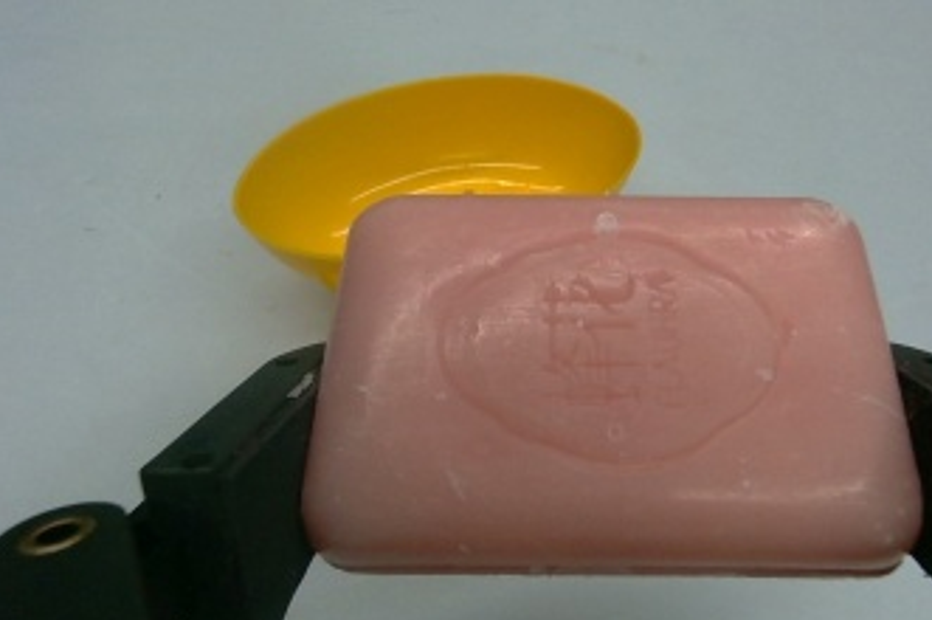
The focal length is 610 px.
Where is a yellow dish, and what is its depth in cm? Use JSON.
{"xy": [437, 156], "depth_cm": 21.9}
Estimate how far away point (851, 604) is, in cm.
18.1
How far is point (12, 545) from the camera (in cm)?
5.8
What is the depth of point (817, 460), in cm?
7.1
